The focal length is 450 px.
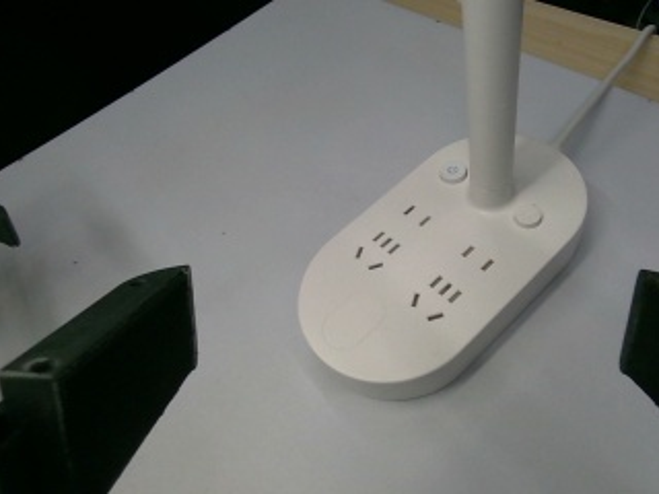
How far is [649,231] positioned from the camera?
0.775 ft

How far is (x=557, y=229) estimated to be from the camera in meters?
0.22

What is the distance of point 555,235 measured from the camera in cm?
21.9

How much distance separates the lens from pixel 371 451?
21.8cm

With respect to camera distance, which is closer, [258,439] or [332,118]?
[258,439]

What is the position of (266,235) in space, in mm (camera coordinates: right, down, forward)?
(-43, -8, 317)

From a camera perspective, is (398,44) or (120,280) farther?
(398,44)

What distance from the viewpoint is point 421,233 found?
24.3 cm

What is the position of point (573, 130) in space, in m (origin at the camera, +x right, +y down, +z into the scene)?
(0.164, -0.078, 0.289)

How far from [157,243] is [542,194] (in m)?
0.27

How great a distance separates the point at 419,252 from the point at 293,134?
18.1 cm

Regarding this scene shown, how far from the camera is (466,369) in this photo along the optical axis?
0.23m

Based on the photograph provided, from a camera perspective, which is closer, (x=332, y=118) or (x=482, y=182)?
(x=482, y=182)

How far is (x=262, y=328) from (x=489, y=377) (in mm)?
134

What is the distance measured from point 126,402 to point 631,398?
216mm

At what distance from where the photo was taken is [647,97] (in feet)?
0.95

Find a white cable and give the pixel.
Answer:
[600, 89]

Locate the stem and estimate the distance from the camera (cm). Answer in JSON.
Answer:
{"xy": [491, 93], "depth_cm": 18.2}

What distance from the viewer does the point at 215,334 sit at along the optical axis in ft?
0.93
